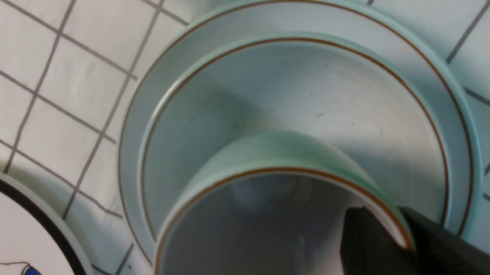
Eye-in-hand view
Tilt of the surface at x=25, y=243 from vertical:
84 deg
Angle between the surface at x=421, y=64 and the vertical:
69 deg
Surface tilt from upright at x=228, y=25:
65 deg
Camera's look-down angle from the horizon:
76 deg
